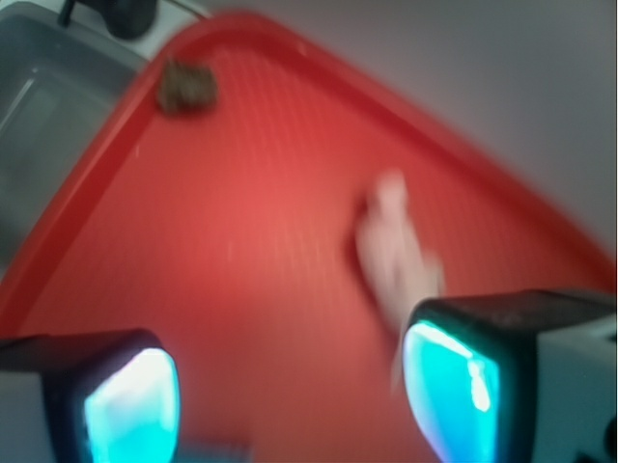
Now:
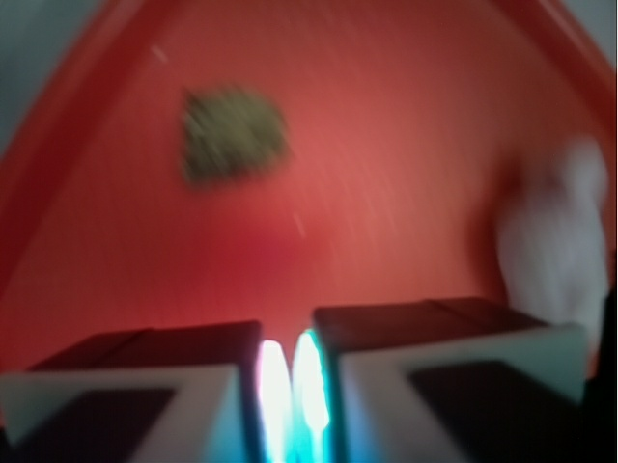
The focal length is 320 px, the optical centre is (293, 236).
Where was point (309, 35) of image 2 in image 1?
[236, 133]
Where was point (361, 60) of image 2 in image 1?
[269, 144]
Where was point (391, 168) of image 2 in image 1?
[295, 206]
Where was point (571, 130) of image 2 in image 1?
[418, 169]
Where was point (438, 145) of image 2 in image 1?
[325, 189]
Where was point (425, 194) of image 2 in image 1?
[320, 221]
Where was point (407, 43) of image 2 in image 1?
[297, 132]
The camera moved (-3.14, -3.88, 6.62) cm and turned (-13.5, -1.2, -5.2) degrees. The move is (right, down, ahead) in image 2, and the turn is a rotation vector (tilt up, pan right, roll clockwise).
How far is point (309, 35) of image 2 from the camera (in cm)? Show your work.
Same point in image 1: (236, 133)
Lens distortion: too large to triangulate
Depth ≈ 12.4 cm
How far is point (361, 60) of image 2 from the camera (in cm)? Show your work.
Same point in image 1: (269, 144)
Lens distortion: small
With the camera's turn undone = (269, 144) rotated by (13.5, 1.2, 5.2) degrees = (287, 53)
Parallax in x = 287 − 361 = -74 px
Pixels from centre = 287 − 293 = -6 px
Depth = (focal length × move right − pixels from centre × move ahead) / parallax = (320 × (-3.14) − (-6) × 6.62) / (-74) = (-1004.8 − (-39.72)) / (-74) = -965.08 / (-74) = 13.0 cm
